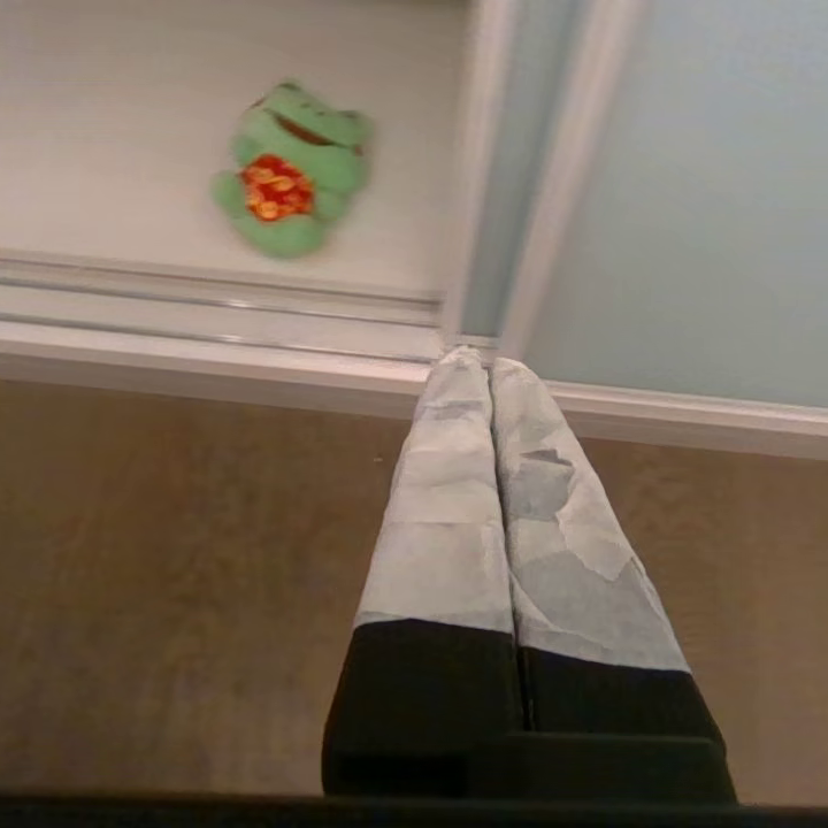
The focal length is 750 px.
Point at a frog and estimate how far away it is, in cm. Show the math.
Position in the image: (300, 174)
Edges: (254, 245), (326, 105)
Size in the image = √((326 − 254)² + (245 − 105)²) = 157 px
Real size ≈ 15.8 cm
Distance from the camera = focal length × real size / size in the image = 750 × 15.8 / 157 = 75.5 cm
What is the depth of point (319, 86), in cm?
83.9
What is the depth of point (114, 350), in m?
0.706
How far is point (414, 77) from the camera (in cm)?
85.2
